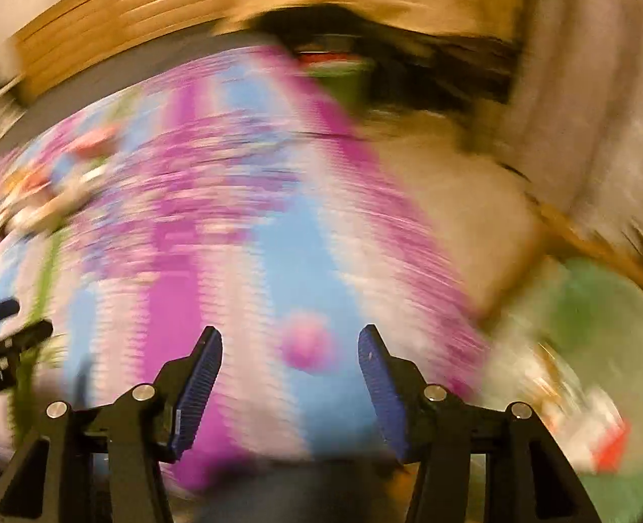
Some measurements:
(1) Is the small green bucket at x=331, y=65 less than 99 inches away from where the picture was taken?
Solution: yes
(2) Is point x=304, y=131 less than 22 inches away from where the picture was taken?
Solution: yes
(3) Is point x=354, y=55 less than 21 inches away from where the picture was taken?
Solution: no
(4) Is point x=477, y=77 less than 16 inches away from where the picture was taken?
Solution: no
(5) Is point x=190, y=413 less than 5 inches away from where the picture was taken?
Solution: yes
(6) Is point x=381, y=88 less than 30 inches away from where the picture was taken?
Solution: no
